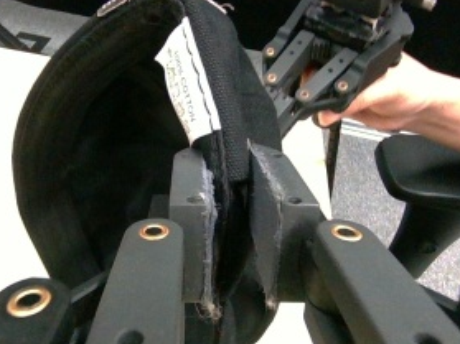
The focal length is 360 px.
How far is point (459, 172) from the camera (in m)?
0.378
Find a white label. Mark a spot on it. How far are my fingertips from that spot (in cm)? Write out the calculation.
Where the fingertips would meet: at (226, 176), depth ≈ 11.4 cm
White label: at (177, 56), depth ≈ 10.8 cm
Ahead = object depth - fingertip depth = 10.8 - 11.4 = -0.6 cm
Right of the fingertips ≈ -1.5 cm
Down from the fingertips ≈ -3.7 cm
Distance = sqrt(ahead^2 + right^2 + down^2) = sqrt((-0.6)^2 + (-1.5)^2 + (-3.7)^2) = 4.0 cm
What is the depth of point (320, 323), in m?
0.070
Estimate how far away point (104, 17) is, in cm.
12.5
